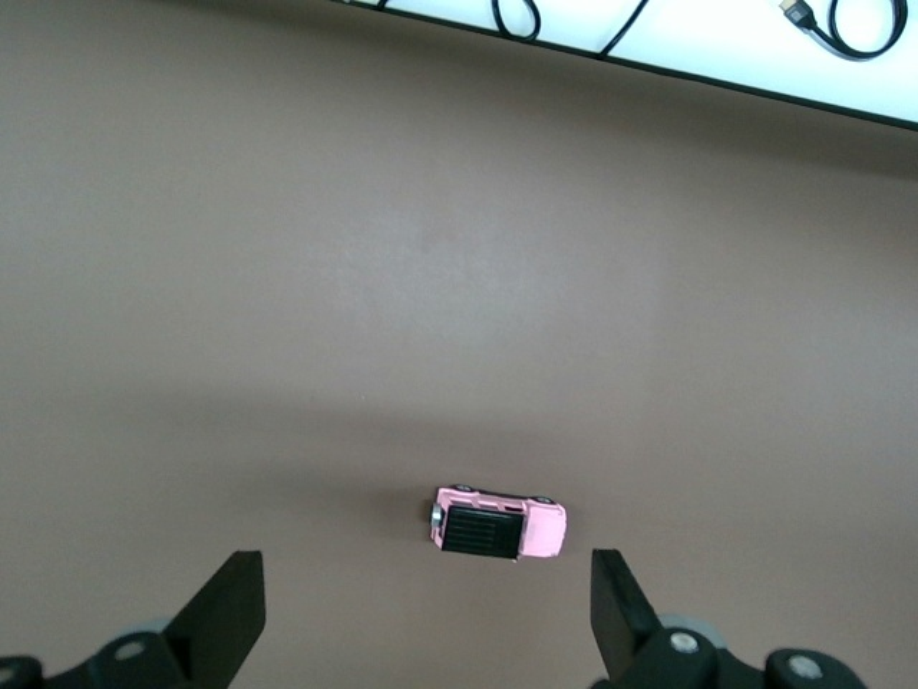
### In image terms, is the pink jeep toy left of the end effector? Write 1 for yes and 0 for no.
0

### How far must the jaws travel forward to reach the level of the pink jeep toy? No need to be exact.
32 cm.

